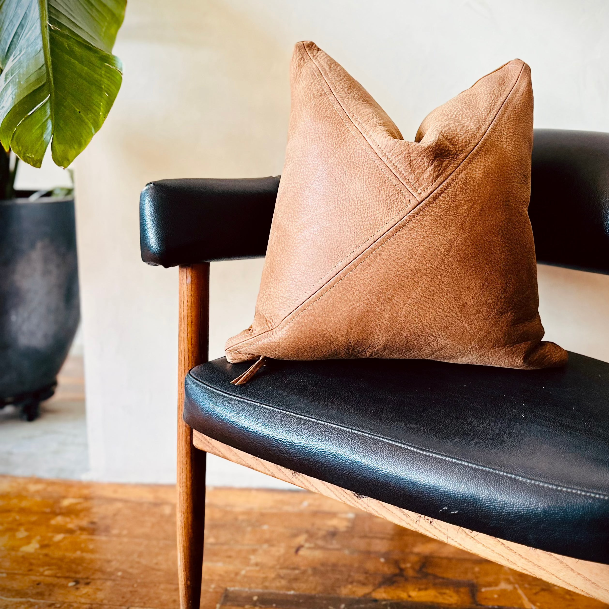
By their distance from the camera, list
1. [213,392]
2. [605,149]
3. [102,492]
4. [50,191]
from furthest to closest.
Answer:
1. [50,191]
2. [102,492]
3. [605,149]
4. [213,392]

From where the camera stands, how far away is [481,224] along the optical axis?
706mm

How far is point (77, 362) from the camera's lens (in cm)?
209

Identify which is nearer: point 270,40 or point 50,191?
point 270,40

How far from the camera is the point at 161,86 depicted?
118 centimetres

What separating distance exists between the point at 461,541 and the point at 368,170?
450 mm

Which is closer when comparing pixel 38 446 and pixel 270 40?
pixel 270 40

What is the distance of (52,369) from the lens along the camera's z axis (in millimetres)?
1604

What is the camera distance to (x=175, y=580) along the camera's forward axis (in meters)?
1.03

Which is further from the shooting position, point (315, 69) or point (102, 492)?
point (102, 492)

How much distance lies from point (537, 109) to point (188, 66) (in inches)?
27.7

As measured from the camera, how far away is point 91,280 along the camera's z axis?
50.2 inches

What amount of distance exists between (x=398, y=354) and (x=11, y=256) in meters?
1.10

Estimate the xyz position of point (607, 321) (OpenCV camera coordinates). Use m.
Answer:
(0.62, 0.03, 1.16)

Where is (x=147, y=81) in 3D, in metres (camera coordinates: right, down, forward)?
(-0.33, -0.46, 1.18)

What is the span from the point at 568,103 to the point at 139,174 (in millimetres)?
878

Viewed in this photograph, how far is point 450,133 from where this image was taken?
0.72 metres

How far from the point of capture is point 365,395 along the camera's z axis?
2.25ft

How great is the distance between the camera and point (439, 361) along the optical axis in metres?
0.81

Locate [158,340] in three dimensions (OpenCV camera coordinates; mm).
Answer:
(-336, 83, 1304)

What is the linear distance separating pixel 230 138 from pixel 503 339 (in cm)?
73

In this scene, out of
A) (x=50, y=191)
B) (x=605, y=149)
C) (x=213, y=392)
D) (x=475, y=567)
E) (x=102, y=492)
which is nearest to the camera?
(x=213, y=392)

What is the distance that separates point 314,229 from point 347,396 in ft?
0.72
